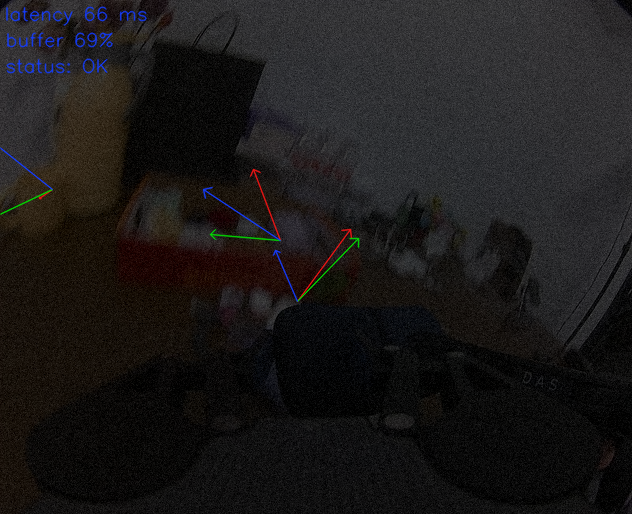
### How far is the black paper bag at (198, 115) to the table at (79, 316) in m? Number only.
0.449

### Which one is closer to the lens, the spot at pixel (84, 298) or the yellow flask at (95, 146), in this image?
spot at pixel (84, 298)

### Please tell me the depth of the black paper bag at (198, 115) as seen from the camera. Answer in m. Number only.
0.509

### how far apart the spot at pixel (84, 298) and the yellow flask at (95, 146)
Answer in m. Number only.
0.252

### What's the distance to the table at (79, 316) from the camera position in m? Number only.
0.236

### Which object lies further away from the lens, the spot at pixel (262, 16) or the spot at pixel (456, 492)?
spot at pixel (262, 16)

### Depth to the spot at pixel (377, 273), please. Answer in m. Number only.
0.586

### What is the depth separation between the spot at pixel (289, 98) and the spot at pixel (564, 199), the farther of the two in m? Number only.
0.504

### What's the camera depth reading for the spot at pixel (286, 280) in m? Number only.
0.379

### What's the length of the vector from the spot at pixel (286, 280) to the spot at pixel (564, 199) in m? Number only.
1.627

